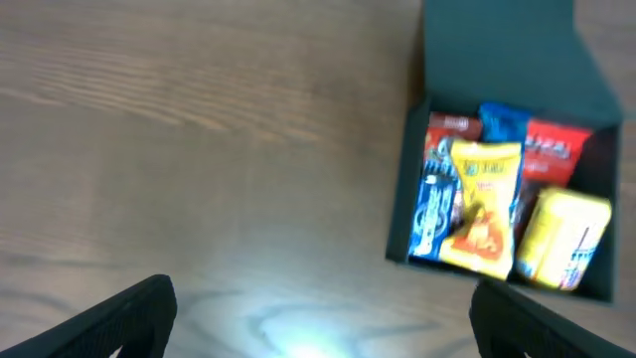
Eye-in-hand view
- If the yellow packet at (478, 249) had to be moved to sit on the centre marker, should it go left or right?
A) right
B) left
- B
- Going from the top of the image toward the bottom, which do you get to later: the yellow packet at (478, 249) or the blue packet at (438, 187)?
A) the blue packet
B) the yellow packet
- B
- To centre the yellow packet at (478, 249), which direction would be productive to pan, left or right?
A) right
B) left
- A
